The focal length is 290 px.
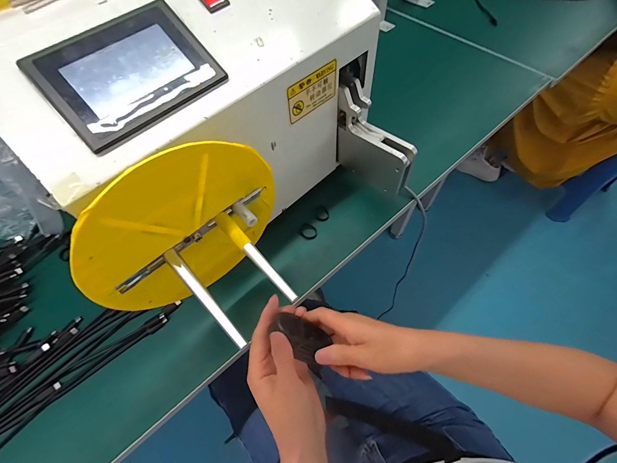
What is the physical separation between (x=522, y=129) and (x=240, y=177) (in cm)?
112.9

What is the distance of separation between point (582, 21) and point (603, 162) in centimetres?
61.3

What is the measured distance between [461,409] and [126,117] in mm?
599

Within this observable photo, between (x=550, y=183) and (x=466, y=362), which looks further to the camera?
(x=550, y=183)

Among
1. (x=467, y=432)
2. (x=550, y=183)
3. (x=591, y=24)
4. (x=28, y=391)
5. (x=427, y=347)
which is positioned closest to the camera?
(x=427, y=347)

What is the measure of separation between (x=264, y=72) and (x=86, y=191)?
0.649ft

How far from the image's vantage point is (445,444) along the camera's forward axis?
0.381 meters

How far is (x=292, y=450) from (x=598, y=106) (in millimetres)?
1216

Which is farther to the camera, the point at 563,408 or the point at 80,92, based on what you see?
the point at 563,408

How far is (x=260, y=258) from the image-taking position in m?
0.275

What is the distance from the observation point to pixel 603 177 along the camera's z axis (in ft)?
3.638

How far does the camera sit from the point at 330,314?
0.309 metres

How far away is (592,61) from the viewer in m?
0.789

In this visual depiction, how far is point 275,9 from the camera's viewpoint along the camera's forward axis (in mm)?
316

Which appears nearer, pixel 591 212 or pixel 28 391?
pixel 28 391

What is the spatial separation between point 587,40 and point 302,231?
0.771 metres

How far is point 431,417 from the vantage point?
17.83 inches

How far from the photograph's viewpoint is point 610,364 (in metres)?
0.307

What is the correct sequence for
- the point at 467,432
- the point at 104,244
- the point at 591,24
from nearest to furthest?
the point at 104,244 → the point at 467,432 → the point at 591,24

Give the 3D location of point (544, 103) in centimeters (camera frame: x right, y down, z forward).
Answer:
(73.6, -39.9, 91.2)

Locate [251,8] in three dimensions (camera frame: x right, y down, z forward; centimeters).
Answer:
(-6.0, -23.7, 31.1)

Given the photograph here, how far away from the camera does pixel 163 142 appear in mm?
263

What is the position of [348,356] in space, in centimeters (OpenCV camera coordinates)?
(4.0, 12.3, 28.8)
